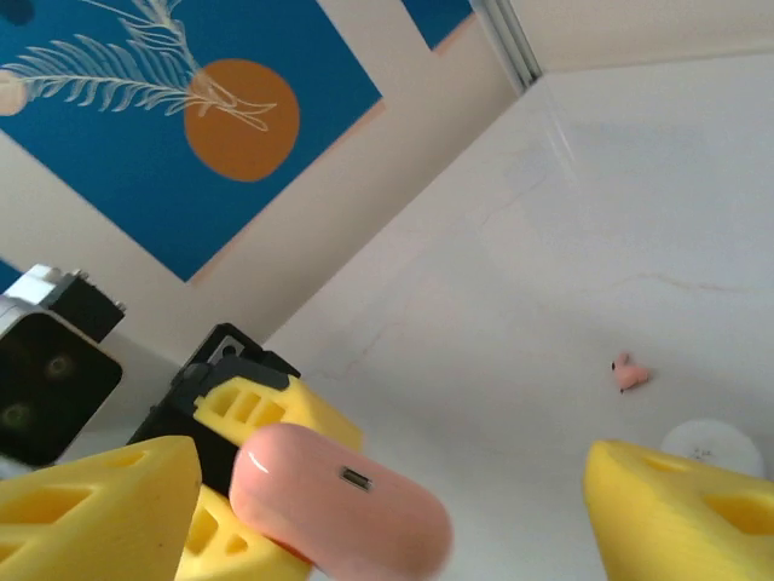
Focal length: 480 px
| the salmon-pink charging case located at column 312, row 495 side relative to gripper (left/right) | left |
| lateral correction for the white disc located at column 714, row 442 | 181 mm right |
| the white disc located at column 714, row 442 forward distance from tips along the approach axis | 129 mm |
| the salmon-pink charging case located at column 312, row 495 forward separation from fingertips along the approach axis | 9 mm |
